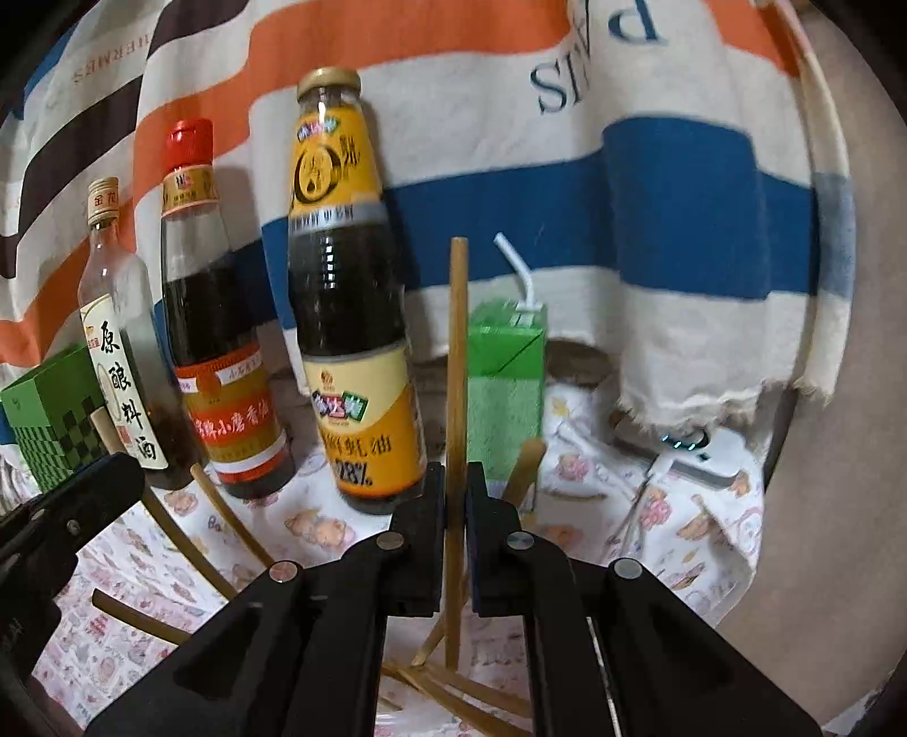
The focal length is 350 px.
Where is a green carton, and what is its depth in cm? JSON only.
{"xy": [505, 364], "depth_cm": 15.5}
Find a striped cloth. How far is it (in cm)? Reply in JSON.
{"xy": [656, 152], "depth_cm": 8.4}
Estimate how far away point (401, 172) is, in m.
0.16
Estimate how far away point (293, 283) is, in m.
0.15
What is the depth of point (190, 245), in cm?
14.9
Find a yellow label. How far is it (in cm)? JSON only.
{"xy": [367, 407], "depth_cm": 16.2}
